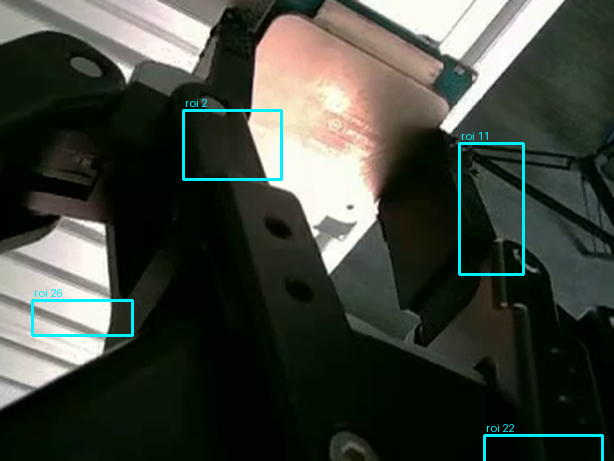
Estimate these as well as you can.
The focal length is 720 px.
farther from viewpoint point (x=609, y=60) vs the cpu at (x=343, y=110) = Point (x=609, y=60)
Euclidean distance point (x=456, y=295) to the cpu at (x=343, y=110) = 4.4 cm
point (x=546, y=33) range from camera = 124.0 cm
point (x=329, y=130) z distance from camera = 14.8 cm
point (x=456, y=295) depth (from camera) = 12.8 cm
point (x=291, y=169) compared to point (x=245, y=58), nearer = Point (x=245, y=58)
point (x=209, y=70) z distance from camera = 12.2 cm
